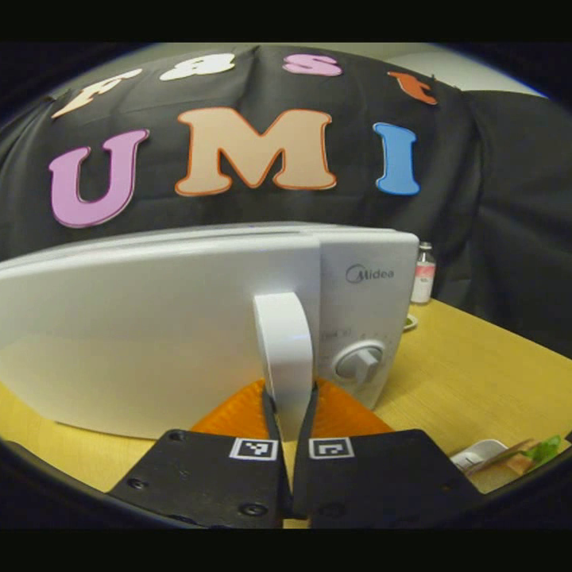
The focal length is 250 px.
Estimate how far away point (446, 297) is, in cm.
71.2
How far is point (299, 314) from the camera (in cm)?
11.5
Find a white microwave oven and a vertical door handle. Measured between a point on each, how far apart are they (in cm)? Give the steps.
White microwave oven: at (143, 334), depth ≈ 12.0 cm
Vertical door handle: at (284, 349), depth ≈ 10.8 cm
Difference across the image ≈ 7.9 cm
Depth difference = 12.0 − 10.8 = 1.2 cm
Straight-line distance = √(difference across the image² + depth difference²) = √(7.9² + 1.2²) = 8.0 cm
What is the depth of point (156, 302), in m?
0.12
